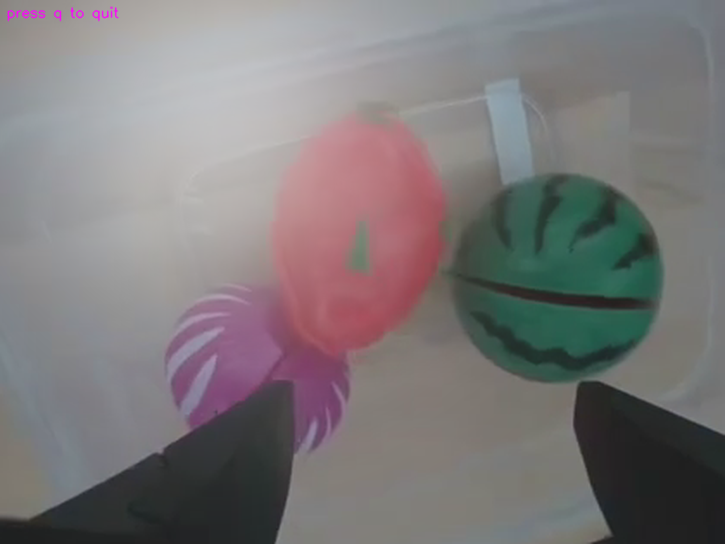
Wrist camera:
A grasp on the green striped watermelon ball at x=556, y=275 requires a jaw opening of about 59mm.
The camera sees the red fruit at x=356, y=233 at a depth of 142mm.
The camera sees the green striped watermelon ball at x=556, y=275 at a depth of 145mm.
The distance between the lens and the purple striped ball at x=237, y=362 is 154mm.
